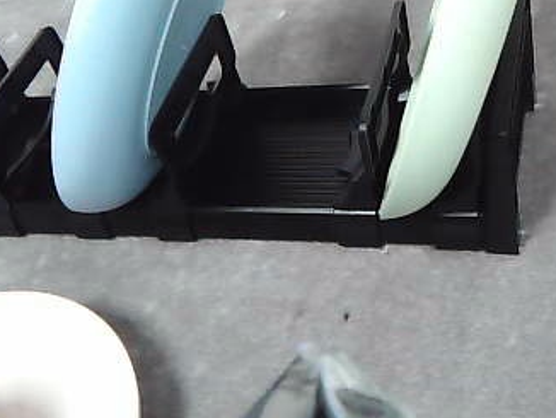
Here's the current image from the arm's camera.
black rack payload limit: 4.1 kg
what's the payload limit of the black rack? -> 4.1 kg
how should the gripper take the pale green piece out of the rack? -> Pinch it by its exposed rim and lift it straight up so it clears the black dividers.
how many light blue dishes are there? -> There is one light blue dish.
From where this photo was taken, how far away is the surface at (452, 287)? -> It's about 37 cm away.
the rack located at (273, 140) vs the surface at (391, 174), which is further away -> The rack located at (273, 140).
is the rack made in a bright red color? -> No, it's black.
